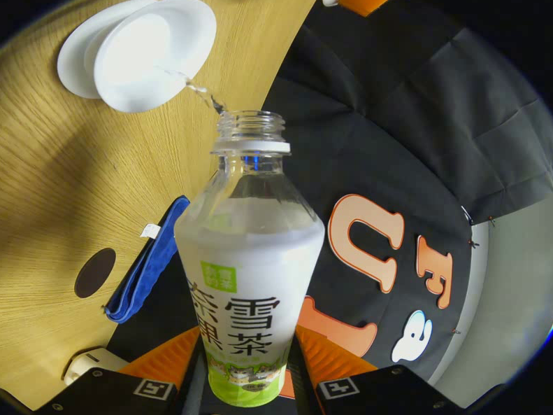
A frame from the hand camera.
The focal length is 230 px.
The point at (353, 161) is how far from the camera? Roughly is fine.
71 centimeters
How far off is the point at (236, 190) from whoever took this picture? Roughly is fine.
8 centimeters
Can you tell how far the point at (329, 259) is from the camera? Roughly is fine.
60 centimeters
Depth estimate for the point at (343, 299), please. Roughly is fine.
56 centimeters
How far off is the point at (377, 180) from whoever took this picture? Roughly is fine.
73 centimeters
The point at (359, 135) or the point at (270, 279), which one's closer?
The point at (270, 279)
